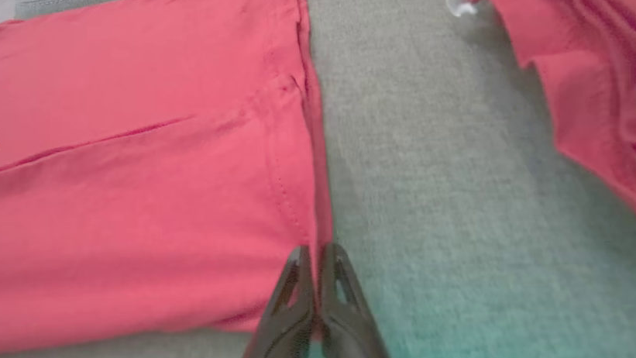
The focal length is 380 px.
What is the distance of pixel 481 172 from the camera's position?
4.89 inches

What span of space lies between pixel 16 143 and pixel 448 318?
0.611 feet

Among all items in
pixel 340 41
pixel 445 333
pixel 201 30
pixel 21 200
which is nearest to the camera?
pixel 445 333

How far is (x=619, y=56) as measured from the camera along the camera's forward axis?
9.4cm

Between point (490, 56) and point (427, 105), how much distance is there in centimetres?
3.9

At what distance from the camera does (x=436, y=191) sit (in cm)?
12.1

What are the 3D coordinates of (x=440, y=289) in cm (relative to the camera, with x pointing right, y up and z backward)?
(3.3, -3.0, -10.1)

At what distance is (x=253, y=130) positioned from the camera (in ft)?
0.468

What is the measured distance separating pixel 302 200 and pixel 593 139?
7.8 centimetres

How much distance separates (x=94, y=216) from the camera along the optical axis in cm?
12.8

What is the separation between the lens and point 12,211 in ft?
0.443

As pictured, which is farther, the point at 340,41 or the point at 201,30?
the point at 201,30

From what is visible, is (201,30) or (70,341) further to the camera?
(201,30)

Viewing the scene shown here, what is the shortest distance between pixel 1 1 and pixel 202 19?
1.812 metres

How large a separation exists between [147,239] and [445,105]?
114 millimetres

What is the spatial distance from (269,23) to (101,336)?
0.156 m

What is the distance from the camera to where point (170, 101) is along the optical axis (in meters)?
0.169

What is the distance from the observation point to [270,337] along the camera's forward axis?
0.070 m

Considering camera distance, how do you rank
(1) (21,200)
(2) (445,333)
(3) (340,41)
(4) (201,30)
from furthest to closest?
(4) (201,30) > (3) (340,41) > (1) (21,200) > (2) (445,333)

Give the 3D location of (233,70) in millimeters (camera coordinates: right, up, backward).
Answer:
(-38, 48, -178)

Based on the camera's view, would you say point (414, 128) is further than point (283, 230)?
Yes

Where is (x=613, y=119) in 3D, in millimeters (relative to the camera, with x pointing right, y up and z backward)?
(74, 15, -98)

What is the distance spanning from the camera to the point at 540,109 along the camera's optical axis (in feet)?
0.453
